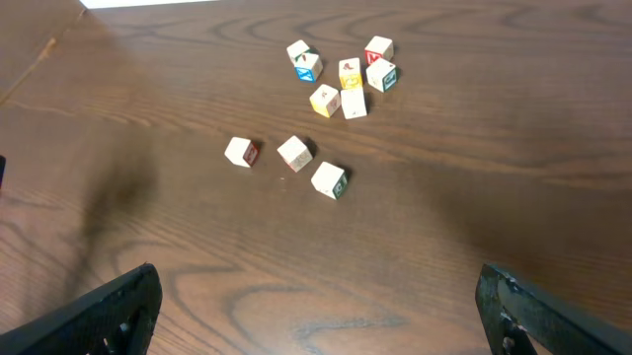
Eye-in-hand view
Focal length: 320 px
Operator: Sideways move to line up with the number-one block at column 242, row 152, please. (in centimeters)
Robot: 9.9 centimeters to the left
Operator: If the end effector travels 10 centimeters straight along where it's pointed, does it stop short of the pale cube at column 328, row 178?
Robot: yep
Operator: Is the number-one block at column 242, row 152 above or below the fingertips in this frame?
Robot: above
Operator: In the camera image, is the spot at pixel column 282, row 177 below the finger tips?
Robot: nope
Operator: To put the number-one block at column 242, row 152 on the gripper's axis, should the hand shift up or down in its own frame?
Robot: down
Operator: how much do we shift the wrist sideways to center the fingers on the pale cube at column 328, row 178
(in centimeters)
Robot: 1.6 centimeters to the right
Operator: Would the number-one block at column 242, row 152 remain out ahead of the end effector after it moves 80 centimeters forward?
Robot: nope
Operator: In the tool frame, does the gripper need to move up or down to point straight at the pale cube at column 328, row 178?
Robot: down
